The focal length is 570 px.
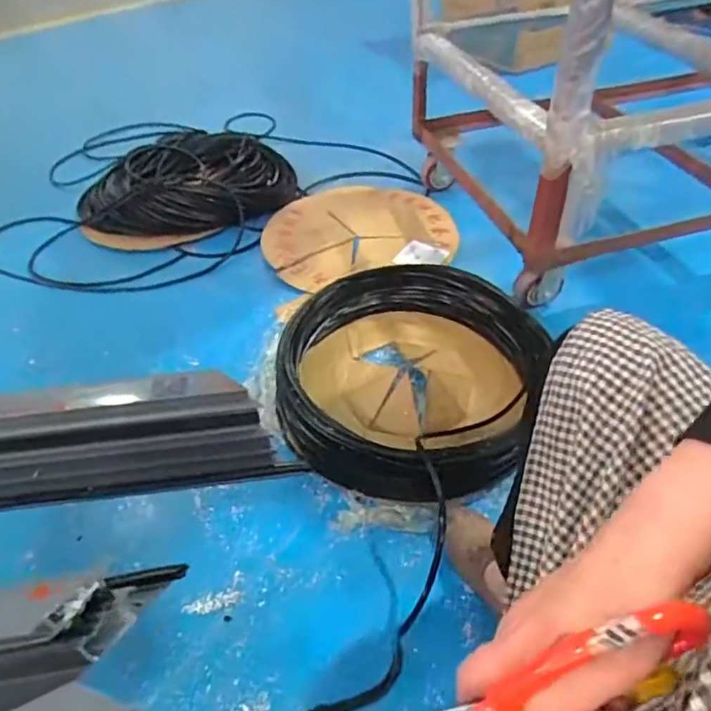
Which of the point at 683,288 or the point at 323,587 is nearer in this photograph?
the point at 323,587

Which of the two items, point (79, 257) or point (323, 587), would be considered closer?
point (323, 587)

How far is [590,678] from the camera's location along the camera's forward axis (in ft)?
0.766

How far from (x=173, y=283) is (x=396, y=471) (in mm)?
782

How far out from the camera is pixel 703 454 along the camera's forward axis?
0.272 m

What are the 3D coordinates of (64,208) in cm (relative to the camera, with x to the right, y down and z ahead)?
(-80.2, -40.6, 156.2)

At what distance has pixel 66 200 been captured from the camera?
5.209 ft

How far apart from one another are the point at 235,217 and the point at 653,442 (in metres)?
1.150

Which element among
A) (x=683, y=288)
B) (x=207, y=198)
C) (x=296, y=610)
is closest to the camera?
(x=296, y=610)

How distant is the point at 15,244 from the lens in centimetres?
145.6

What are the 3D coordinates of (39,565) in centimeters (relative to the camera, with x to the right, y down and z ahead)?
(-45.1, 29.9, 80.8)

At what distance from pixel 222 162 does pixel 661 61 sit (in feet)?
4.029

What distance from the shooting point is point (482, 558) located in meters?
0.752

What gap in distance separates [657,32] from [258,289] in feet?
4.010

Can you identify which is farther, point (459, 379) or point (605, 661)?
point (459, 379)

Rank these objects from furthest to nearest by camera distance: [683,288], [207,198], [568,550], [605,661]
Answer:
[207,198]
[683,288]
[568,550]
[605,661]

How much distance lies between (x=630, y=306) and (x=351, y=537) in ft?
2.535

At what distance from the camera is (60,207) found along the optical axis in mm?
1576

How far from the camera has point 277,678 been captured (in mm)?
709

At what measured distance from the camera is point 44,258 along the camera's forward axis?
1416mm

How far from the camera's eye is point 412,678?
2.319 ft

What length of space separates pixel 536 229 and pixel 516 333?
18.7cm

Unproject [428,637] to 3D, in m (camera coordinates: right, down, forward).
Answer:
(0.096, 0.372, 0.745)
